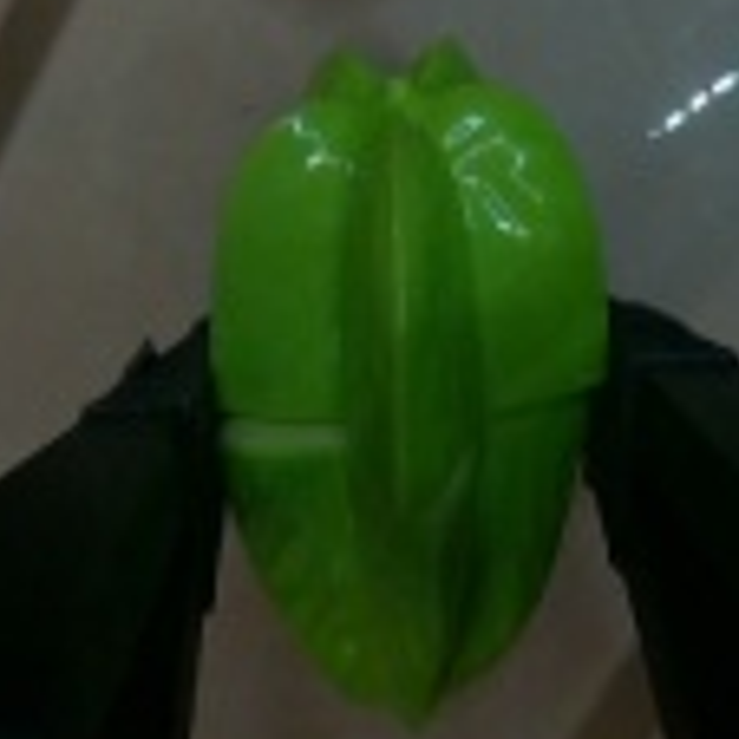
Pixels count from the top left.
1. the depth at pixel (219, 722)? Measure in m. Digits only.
0.181
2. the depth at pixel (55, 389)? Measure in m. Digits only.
0.167
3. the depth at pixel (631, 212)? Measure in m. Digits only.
0.159
